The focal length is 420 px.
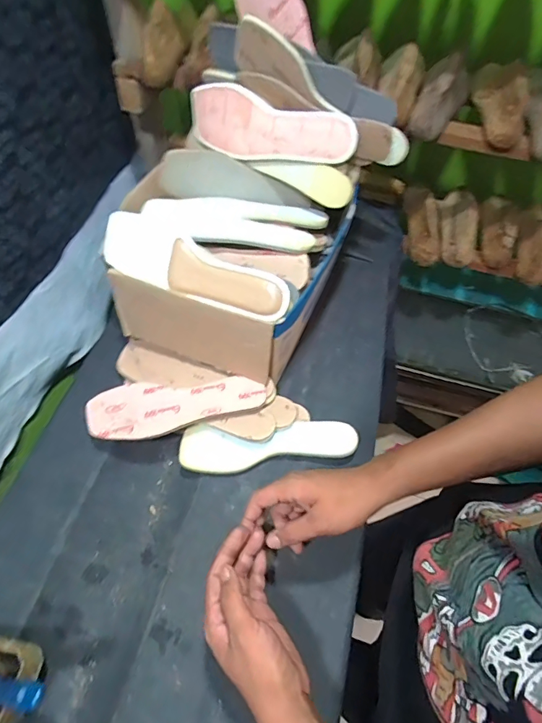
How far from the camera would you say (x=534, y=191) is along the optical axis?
3.177 ft

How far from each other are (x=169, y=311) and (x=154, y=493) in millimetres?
258

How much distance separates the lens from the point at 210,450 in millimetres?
582

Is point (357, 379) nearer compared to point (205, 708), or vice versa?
point (205, 708)

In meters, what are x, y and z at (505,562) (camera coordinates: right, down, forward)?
(0.178, 0.152, 0.321)

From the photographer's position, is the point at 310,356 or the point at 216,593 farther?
the point at 310,356

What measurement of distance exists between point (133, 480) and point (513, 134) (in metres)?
0.772

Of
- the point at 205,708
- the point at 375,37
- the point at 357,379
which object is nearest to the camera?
the point at 205,708

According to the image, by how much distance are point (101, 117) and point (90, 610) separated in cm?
86.6

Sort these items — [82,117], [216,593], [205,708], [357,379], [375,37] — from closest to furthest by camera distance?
[216,593] < [205,708] < [357,379] < [82,117] < [375,37]

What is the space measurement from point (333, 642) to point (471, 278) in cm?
98.1

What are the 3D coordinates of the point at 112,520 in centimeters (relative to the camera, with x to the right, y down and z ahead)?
(-21.1, 21.3, 56.6)

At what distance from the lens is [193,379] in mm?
610

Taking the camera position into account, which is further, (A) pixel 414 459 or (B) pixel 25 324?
(B) pixel 25 324

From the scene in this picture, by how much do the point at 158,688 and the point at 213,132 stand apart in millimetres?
718

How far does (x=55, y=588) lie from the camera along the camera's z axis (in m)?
0.516

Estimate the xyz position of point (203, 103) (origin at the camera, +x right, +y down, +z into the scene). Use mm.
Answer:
(-97, -374, 612)

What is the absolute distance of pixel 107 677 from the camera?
494 mm

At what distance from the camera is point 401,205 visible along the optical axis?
3.097 ft

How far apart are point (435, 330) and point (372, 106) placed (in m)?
0.611

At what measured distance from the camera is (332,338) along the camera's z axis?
0.712 metres

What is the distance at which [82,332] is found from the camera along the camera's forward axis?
3.036ft

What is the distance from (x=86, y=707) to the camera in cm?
47.6
